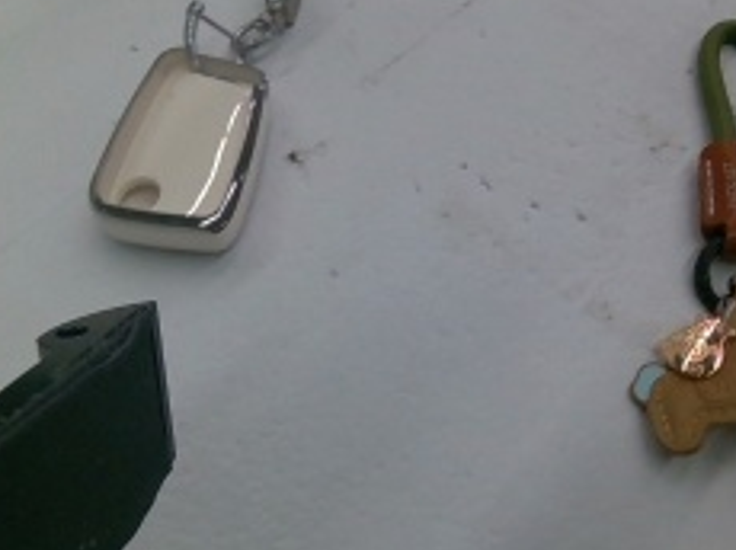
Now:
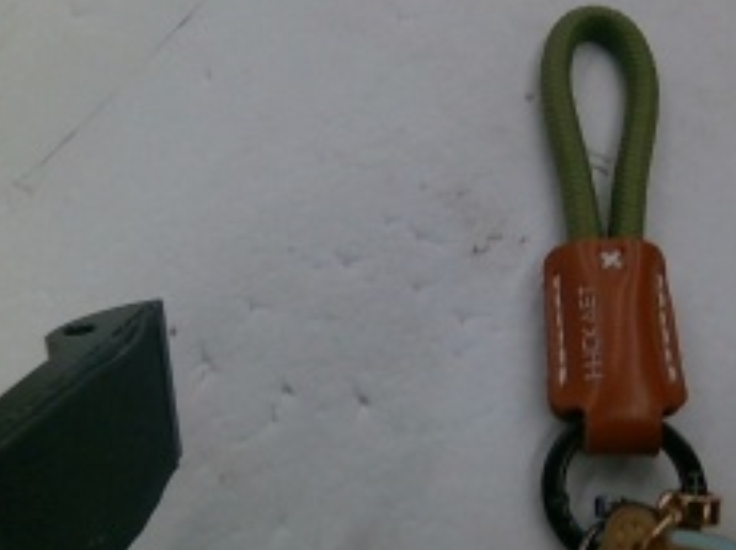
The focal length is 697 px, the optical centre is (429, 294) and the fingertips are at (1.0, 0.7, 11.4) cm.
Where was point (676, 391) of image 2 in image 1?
out of view
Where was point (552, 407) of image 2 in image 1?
[702, 230]
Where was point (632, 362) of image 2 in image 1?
out of view
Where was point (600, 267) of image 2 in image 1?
out of view
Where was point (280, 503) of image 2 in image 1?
[530, 261]
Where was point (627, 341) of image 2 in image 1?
out of view
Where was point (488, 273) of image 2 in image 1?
[660, 162]
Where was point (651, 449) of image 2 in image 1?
out of view
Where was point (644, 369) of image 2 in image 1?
out of view
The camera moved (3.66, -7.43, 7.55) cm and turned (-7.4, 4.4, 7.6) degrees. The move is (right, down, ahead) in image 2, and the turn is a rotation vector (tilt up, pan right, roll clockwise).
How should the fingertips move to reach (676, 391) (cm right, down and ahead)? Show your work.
In image 1: out of view, so can't triangulate
Estimated depth ≈ 12.1 cm
Right of the camera = (x - centre x) × depth / focal length = (676 - 429) × 12.1 / 697 = 4.3 cm
Down from the camera = (y - centre y) × depth / focal length = (391 - 294) × 12.1 / 697 = 1.7 cm
Offset = (right, down, depth) - fingertips = (4.3, 1.7, 12.1) - (1.0, 0.7, 11.4) = (3.3, 1.0, 0.7) cm
Between the fingers? maybe
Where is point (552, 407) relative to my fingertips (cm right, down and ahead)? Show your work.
In image 1: (702, 230)
Lens distortion: small
With the camera's turn undone = (702, 230) rotated by (7.4, -4.4, -7.6) degrees = (631, 108)
Shift in y = 108 - 407 = -299 px
Pixels from centre = 108 - 294 = -186 px
Depth = (focal length × move down - pixels from centre × move ahead) / shift = (697 × (-7.43) - (-186) × 7.55) / (-299) = (-5178.71 - (-1404.3)) / (-299) = -3774.41 / (-299) = 12.6 cm
Right of the camera = (x - centre x) × depth / focal length = (552 - 429) × 12.6 / 697 = 2.2 cm
Down from the camera = (y - centre y) × depth / focal length = (407 - 294) × 12.6 / 697 = 2.0 cm
Offset = (right, down, depth) - fingertips = (2.2, 2.0, 12.6) - (1.0, 0.7, 11.4) = (1.2, 1.3, 1.2) cm
Between the fingers? maybe
